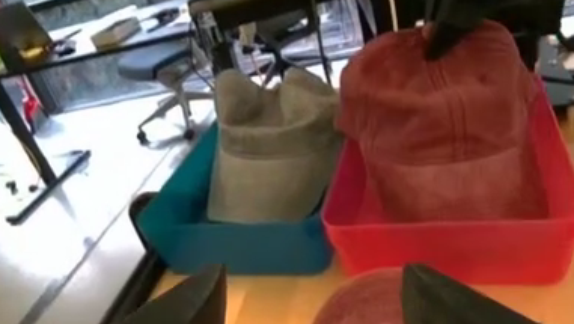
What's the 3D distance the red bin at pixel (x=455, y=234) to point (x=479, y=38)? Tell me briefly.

Close to 19.1cm.

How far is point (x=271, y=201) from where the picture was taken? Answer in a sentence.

It's about 51.3cm away.

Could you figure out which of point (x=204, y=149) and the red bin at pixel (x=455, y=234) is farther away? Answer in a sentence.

It would be point (x=204, y=149).

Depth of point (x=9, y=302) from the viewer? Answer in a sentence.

Its depth is about 194.3cm.

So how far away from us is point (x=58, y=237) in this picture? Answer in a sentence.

The depth is 231.8cm.

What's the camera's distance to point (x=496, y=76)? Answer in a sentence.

The depth is 41.8cm.

